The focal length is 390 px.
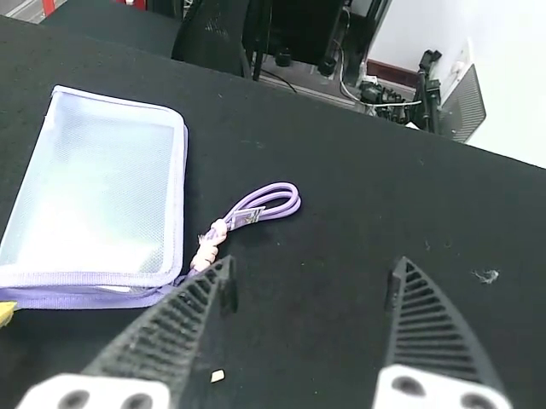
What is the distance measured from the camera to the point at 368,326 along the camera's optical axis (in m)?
0.30

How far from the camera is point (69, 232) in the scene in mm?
309

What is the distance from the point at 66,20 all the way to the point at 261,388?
1.10 meters

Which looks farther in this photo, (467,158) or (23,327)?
(467,158)

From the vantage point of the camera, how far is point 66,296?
27.8cm

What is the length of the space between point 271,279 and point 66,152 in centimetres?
21.9

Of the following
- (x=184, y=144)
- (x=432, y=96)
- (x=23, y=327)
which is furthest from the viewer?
(x=432, y=96)

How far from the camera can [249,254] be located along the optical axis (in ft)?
1.05

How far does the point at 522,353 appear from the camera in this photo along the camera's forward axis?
306 mm

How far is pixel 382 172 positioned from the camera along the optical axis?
0.39 m

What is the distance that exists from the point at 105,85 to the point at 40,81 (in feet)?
0.21

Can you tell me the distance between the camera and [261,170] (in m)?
0.37

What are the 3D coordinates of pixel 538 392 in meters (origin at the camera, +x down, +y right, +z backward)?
(0.147, 0.206, -0.291)

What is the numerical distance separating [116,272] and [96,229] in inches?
2.02

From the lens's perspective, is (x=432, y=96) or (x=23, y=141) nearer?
(x=23, y=141)

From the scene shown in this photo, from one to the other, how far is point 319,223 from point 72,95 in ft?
0.90

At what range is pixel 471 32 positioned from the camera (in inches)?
56.41

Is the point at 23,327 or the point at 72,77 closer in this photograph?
the point at 23,327

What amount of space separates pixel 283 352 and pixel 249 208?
0.414ft

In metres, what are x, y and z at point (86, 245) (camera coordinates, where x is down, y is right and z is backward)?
(0.036, -0.143, -0.304)

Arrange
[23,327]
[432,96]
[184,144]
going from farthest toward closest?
[432,96] → [184,144] → [23,327]

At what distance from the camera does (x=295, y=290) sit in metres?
0.31

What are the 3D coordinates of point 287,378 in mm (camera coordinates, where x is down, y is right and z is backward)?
(126, 13, -272)
